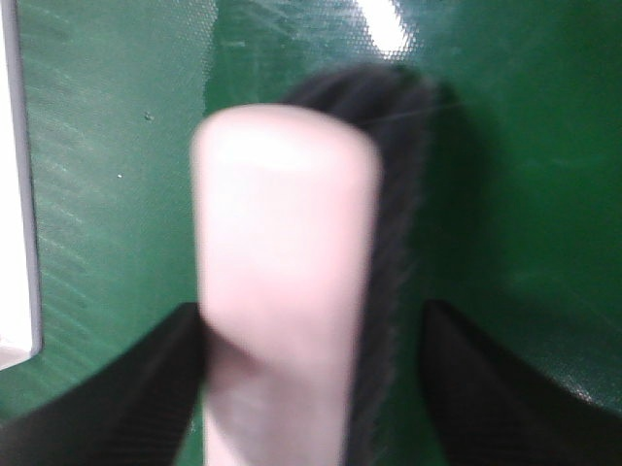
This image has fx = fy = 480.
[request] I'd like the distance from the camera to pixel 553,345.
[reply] 138 millimetres
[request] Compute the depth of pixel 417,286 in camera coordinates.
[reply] 148 millimetres
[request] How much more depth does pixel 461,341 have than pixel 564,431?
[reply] 29 millimetres
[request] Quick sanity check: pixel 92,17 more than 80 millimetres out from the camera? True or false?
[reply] True
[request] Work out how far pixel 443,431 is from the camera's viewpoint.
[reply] 104 millimetres
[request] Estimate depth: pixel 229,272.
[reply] 106 millimetres
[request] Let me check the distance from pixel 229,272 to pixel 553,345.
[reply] 96 millimetres
